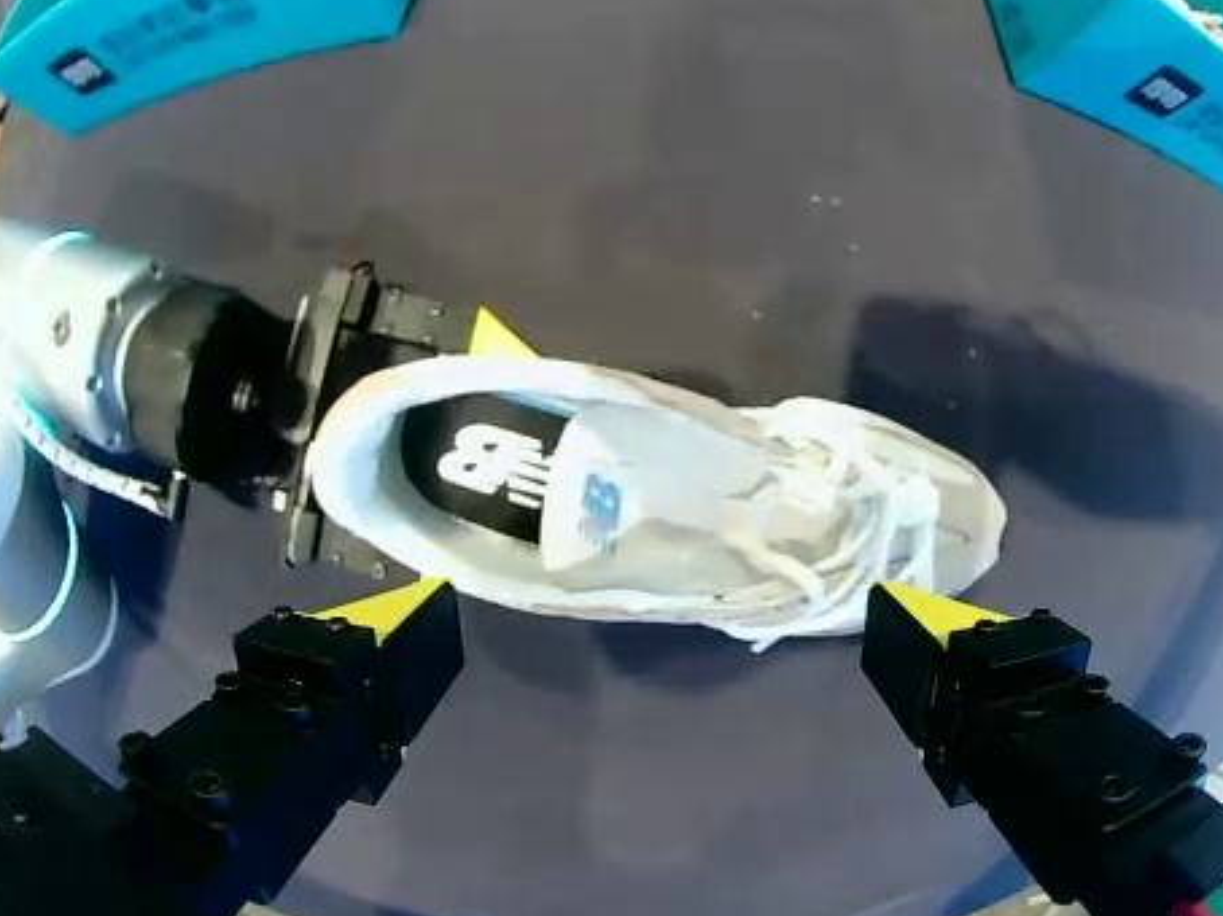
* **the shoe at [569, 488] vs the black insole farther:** the black insole
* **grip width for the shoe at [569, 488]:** 0.075 m
